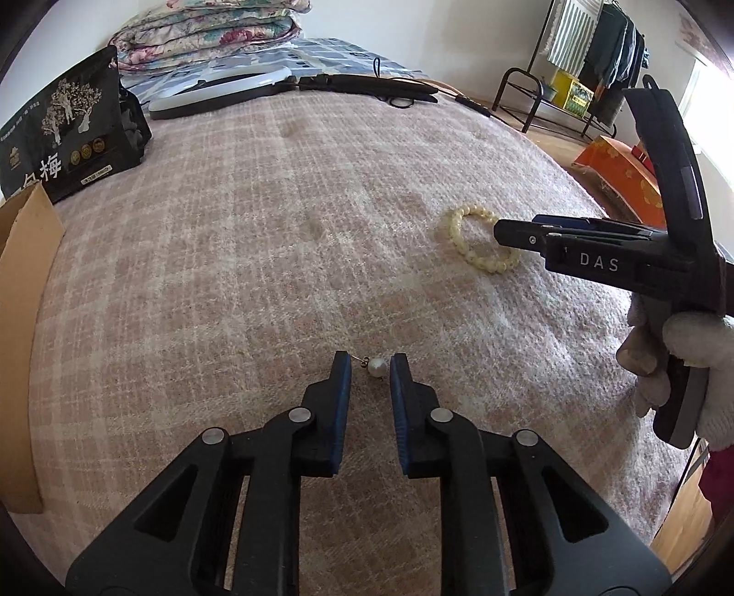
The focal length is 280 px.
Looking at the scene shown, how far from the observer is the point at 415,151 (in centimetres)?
25.1

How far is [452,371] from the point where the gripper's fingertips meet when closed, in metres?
0.043

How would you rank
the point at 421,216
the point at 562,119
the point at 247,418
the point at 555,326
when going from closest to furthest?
the point at 247,418
the point at 555,326
the point at 421,216
the point at 562,119

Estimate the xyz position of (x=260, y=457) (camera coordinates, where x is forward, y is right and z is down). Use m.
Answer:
(0.056, -0.026, 0.041)

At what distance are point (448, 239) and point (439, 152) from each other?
12.8cm

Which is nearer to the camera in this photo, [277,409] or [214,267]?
[277,409]

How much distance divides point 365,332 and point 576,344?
146 mm

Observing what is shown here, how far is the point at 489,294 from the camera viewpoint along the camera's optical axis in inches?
6.43

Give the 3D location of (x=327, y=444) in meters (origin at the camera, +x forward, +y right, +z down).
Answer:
(0.066, -0.011, 0.041)

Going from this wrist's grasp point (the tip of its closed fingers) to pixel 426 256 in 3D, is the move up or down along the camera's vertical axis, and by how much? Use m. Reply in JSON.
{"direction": "up", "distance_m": 0.055}

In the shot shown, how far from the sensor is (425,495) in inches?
3.85

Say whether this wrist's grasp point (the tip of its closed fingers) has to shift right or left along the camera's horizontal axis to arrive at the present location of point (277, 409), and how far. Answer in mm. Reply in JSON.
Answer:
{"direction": "left", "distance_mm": 39}

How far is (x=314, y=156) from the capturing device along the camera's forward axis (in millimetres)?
223

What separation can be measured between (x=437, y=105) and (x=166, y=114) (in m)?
0.409

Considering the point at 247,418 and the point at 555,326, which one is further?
the point at 555,326

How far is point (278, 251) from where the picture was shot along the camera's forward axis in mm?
159

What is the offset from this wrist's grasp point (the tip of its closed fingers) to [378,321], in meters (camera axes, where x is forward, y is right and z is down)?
(0.012, 0.006, -0.018)

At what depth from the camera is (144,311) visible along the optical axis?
12.3 cm

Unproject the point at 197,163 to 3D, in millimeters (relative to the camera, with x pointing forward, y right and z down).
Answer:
(206, -156, -115)

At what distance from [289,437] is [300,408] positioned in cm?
1.2

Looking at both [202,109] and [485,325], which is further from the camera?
[202,109]

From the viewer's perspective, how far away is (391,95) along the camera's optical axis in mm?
355

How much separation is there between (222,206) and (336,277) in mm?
104

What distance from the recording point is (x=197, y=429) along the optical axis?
0.098 m

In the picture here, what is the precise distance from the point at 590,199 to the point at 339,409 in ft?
1.285

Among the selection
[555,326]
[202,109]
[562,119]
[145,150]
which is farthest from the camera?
[562,119]

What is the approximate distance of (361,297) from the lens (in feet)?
0.489
